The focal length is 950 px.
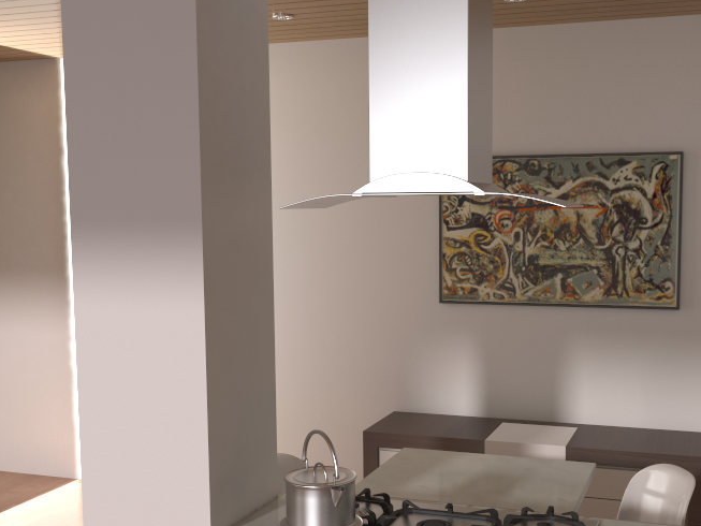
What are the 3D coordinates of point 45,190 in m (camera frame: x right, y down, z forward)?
(-1.95, -0.46, 6.21)

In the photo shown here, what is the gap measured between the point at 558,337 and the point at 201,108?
3112 mm

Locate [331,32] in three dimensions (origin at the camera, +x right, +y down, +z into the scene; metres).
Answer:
(-0.10, -1.24, 5.21)

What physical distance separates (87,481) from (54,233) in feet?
12.6

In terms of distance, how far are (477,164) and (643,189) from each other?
2.77m

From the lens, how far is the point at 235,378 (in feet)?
8.55

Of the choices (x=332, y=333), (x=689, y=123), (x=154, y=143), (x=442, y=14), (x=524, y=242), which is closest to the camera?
(x=442, y=14)

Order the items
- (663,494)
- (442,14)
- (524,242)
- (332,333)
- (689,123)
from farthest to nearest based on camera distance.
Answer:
1. (332,333)
2. (524,242)
3. (689,123)
4. (663,494)
5. (442,14)

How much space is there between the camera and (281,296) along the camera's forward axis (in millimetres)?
5638

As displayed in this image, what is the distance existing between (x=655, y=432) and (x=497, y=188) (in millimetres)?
2837

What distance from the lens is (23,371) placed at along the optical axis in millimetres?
6370

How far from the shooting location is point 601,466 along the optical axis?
4.49 meters

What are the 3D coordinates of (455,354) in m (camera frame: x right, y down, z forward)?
(0.59, 0.51, 5.26)

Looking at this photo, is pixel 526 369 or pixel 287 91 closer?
pixel 526 369

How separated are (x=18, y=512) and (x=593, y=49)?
4142 millimetres

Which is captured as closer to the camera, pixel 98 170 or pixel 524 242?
pixel 98 170

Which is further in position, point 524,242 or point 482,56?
point 524,242

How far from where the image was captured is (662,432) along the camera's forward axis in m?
4.78

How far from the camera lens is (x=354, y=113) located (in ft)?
17.7

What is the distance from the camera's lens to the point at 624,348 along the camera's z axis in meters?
4.92

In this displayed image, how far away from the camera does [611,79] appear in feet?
16.0

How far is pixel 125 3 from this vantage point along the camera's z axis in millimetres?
2477

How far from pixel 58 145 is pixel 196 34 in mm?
4015
